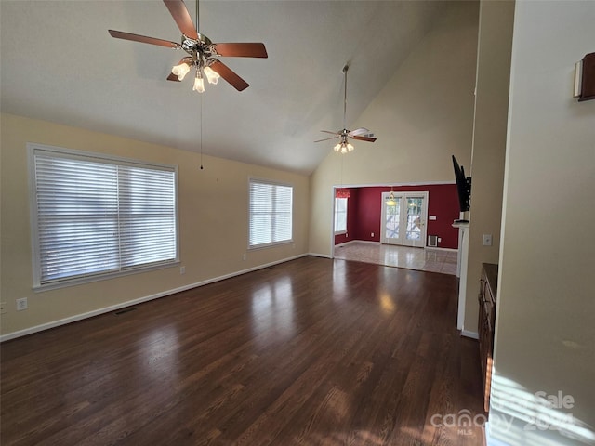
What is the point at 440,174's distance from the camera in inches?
219

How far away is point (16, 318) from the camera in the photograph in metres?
2.81

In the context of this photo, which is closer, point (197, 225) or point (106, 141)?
point (106, 141)

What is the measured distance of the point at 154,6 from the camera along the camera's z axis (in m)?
2.39

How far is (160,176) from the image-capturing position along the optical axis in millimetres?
4090

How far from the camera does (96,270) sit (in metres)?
3.41

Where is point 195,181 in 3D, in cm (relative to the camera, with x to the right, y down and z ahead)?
(-187, -76, 459)

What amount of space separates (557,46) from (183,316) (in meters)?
4.18

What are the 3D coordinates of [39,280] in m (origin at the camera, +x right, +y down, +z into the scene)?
(-3.03, 0.67, 2.95)

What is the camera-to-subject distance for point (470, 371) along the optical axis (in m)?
2.30

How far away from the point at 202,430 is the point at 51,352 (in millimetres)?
2078

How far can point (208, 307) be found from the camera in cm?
375

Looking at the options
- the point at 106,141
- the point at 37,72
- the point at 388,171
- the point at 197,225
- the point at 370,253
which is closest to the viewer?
the point at 37,72

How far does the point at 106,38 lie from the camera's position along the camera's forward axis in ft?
8.09

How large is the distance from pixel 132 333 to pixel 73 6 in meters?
3.27

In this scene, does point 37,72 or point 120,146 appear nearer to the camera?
point 37,72

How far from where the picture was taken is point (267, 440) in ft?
5.23

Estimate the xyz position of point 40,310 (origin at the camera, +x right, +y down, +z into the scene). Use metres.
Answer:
(-3.06, 1.05, 2.98)

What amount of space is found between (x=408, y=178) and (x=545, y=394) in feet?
17.0

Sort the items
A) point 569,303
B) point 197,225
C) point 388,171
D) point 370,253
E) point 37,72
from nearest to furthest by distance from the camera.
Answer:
1. point 569,303
2. point 37,72
3. point 197,225
4. point 388,171
5. point 370,253

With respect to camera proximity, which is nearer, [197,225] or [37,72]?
[37,72]

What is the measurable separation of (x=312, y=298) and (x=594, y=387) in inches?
126

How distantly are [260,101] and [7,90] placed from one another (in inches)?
113
